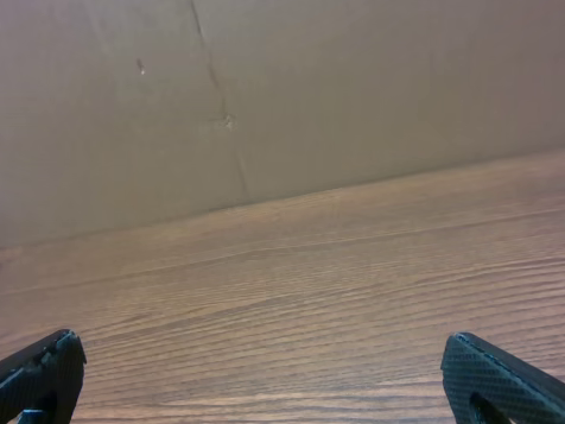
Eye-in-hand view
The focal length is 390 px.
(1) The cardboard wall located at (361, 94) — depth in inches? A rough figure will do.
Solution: Around 23 in.
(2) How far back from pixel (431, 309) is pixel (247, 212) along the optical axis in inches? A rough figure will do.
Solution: Around 11 in.
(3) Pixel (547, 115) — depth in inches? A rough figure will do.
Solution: Around 23 in.
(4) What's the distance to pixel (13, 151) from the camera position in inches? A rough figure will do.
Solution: Around 24 in.
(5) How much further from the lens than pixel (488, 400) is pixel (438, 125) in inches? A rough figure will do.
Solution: Around 20 in.
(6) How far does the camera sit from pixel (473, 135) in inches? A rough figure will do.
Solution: Around 24 in.
